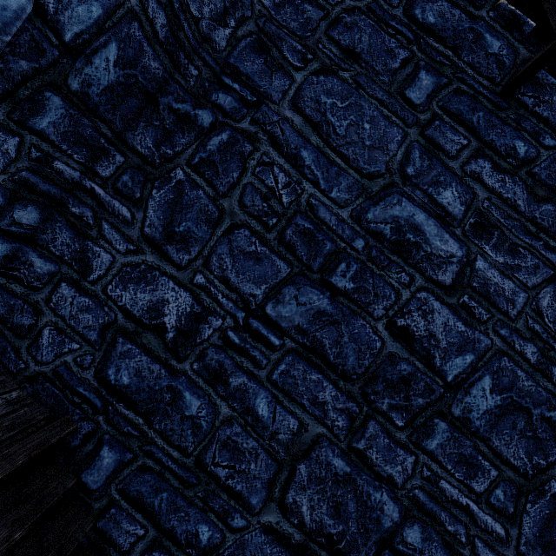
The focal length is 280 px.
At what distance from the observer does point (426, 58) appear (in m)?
2.82

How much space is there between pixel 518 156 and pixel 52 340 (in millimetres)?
4940

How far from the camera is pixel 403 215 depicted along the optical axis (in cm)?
275

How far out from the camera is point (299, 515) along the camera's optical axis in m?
2.63

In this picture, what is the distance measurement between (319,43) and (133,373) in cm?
379

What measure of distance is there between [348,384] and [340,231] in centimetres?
149

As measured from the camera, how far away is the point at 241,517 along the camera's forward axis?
2.63 m

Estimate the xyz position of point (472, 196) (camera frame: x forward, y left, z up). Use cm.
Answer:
(275, -192, 80)

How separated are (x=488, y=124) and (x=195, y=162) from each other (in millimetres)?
2967

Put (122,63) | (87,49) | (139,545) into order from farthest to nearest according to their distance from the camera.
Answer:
(139,545) > (122,63) > (87,49)

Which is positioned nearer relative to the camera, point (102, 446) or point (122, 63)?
point (122, 63)

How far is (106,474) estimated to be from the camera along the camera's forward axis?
2.66 m

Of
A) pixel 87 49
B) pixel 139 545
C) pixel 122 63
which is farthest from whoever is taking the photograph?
pixel 139 545

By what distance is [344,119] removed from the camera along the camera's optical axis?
2.79 metres

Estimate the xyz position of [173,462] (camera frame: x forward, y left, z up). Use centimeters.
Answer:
(266, 100, -177)

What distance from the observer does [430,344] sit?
269 centimetres

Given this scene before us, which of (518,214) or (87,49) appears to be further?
(518,214)

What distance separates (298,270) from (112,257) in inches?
72.5

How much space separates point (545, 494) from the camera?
2.63 meters

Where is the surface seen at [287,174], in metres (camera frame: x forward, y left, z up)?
(2.78, -0.09, 1.04)

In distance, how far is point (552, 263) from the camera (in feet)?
8.93

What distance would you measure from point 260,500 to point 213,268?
2265mm
